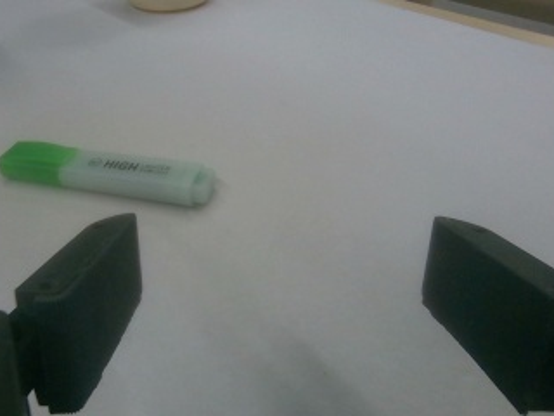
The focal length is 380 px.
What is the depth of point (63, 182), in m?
0.201
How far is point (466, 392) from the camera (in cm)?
13.2
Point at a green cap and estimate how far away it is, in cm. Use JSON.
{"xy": [32, 160], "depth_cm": 20.4}
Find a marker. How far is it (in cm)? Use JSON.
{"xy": [167, 181], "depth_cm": 19.3}
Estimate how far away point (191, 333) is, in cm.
14.8
